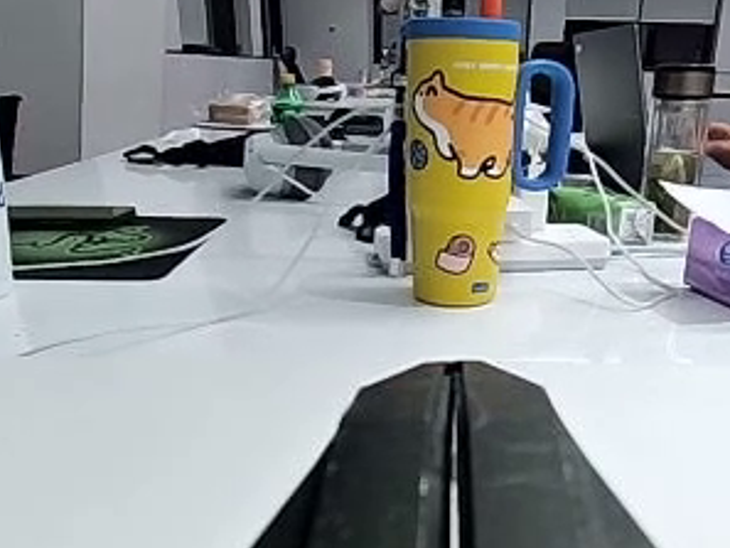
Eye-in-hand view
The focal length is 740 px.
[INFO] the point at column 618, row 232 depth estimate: 75 centimeters
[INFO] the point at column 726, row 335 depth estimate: 50 centimeters
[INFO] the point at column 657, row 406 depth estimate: 38 centimeters
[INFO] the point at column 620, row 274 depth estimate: 66 centimeters
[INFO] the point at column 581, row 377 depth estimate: 42 centimeters
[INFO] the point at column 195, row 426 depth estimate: 36 centimeters
